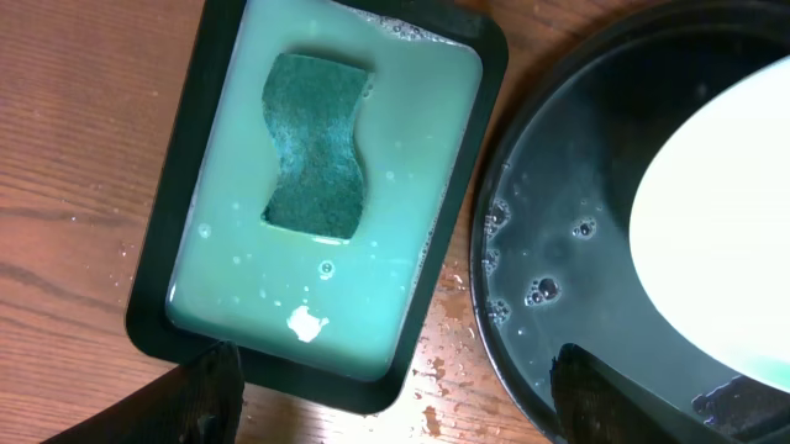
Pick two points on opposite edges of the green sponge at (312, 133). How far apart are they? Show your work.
Physical span: about 11.2 cm
Edges: (309, 233), (316, 57)
Apparent span = sqrt((316 - 309)^2 + (233 - 57)^2) = 176 px
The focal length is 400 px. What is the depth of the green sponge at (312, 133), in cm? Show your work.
Depth = focal length * physical span / apparent span = 400 * 11.2 / 176 = 25.5 cm
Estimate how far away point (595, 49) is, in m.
0.28
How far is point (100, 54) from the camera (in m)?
0.28
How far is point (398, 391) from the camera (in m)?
0.28
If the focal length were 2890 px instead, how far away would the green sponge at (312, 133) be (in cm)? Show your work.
Depth = focal length * physical span / apparent span = 2890 * 11.2 / 176 = 183.9 cm
